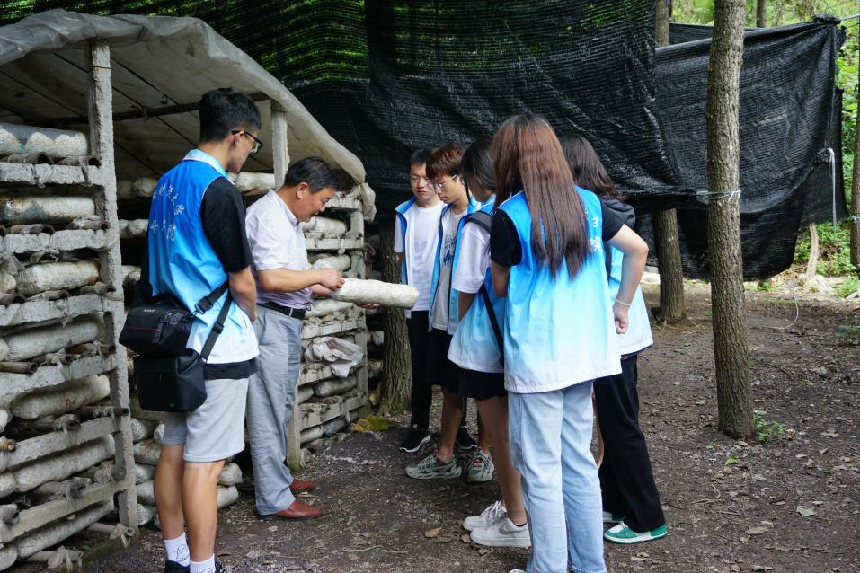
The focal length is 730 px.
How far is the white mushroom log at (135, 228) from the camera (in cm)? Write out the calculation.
Edges: (119, 229), (147, 228)
True size ≈ 17.6 cm
Apparent size = √((147 − 119)² + (229 − 228)²) = 28 px
Depth = focal length × true size ÷ apparent size = 730 × 17.6 ÷ 28 = 458.9 cm
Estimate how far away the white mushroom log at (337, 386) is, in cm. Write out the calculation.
Edges: (313, 391), (357, 382)
True size ≈ 34.5 cm
Apparent size = √((357 − 313)² + (391 − 382)²) = 45 px
Depth = focal length × true size ÷ apparent size = 730 × 34.5 ÷ 45 = 559.7 cm
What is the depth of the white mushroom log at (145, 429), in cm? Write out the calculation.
Edges: (130, 424), (157, 424)
True size ≈ 16.1 cm
Apparent size = 157 − 130 = 27 px
Depth = focal length × true size ÷ apparent size = 730 × 16.1 ÷ 27 = 435.3 cm
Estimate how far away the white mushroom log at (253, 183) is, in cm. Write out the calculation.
Edges: (231, 180), (274, 180)
True size ≈ 30.6 cm
Apparent size = 274 − 231 = 43 px
Depth = focal length × true size ÷ apparent size = 730 × 30.6 ÷ 43 = 519.5 cm
